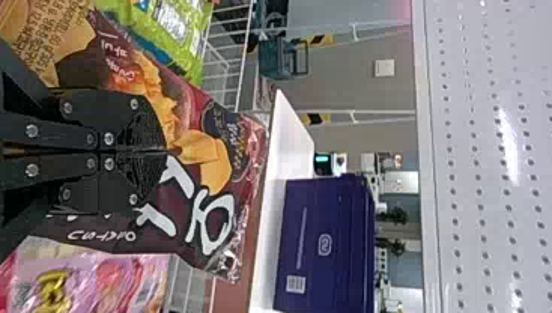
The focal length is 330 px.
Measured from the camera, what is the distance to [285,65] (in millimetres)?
2124

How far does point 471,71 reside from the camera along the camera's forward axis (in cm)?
38.4

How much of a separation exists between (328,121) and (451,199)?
1.962 m

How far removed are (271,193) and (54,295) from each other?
99.8cm

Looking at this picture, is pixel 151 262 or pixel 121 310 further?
pixel 151 262

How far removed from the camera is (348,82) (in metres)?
2.305

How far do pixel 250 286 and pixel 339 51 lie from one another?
1.853 m

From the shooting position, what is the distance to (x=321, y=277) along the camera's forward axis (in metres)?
1.156

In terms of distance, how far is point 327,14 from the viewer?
95.05 inches

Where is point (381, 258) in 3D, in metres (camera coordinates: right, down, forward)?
(4.052, 3.910, 12.647)

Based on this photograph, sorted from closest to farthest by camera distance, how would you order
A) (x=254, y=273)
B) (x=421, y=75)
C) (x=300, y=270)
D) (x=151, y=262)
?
(x=151, y=262)
(x=421, y=75)
(x=254, y=273)
(x=300, y=270)

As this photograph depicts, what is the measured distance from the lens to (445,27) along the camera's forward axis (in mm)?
410

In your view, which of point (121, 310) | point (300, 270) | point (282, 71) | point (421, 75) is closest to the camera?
point (121, 310)

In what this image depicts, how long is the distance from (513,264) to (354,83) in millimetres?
2087

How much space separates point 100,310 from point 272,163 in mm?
976

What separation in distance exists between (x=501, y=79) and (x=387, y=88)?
1913 mm

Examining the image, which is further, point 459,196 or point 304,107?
point 304,107

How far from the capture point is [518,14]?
38.6 centimetres

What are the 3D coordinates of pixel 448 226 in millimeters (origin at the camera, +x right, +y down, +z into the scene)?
(182, 74, 344)

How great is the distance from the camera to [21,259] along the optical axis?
9.51 inches

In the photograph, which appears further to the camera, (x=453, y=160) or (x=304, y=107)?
(x=304, y=107)

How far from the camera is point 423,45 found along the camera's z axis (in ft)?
1.355

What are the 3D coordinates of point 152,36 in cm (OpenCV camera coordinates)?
(-15.5, -15.0, 40.3)
